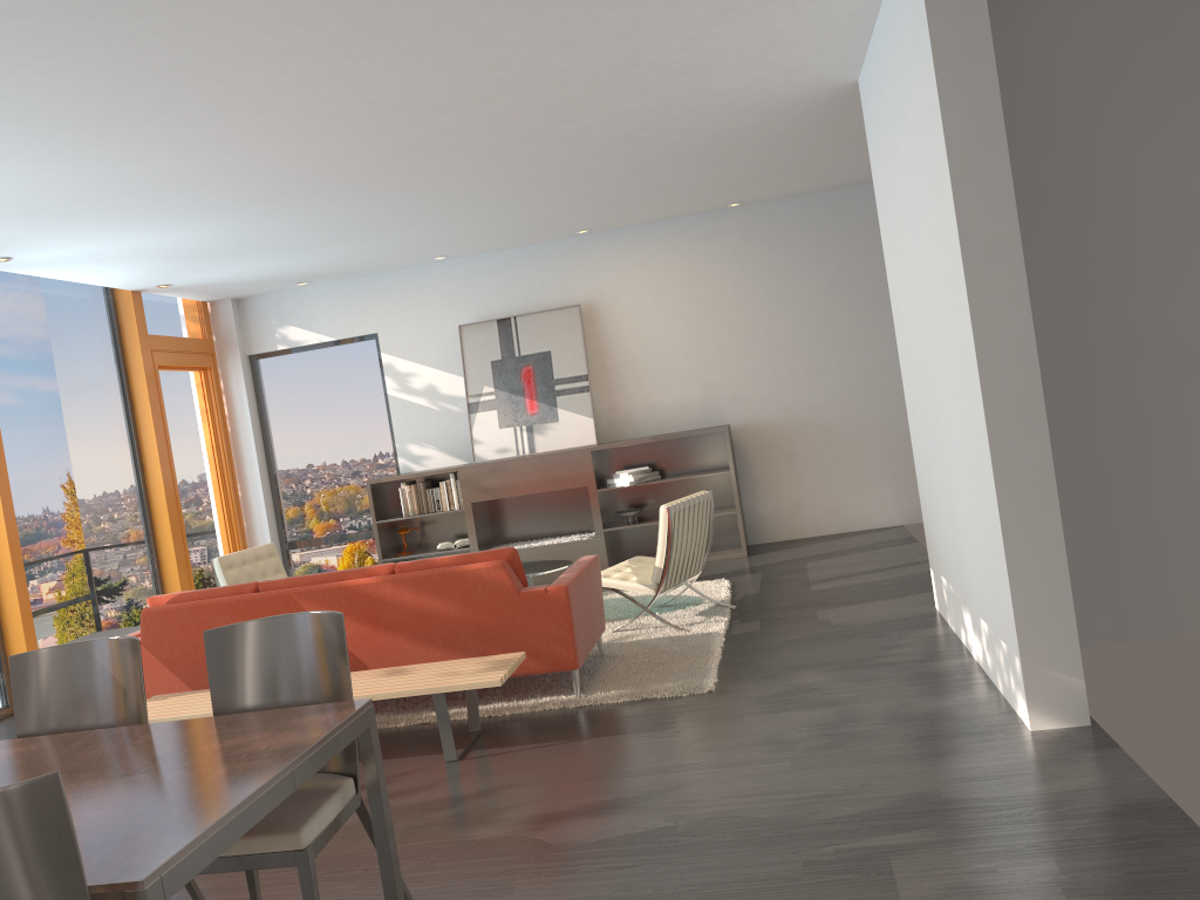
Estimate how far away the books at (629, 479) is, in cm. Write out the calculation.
Edge pixels: (606, 480), (661, 478)
Real span ~ 49.5 cm
Span in pixels = sqrt((661 - 606)**2 + (480 - 478)**2) = 55 px
Focal length ~ 1040 px
Distance = focal length * real span / span in pixels = 1040 * 49.5 / 55 = 936.0 cm
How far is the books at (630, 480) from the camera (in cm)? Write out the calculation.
Edge pixels: (606, 485), (659, 476)
Real span ~ 48.3 cm
Span in pixels = sqrt((659 - 606)**2 + (485 - 476)**2) = 54 px
Distance = focal length * real span / span in pixels = 1040 * 48.3 / 54 = 930.2 cm
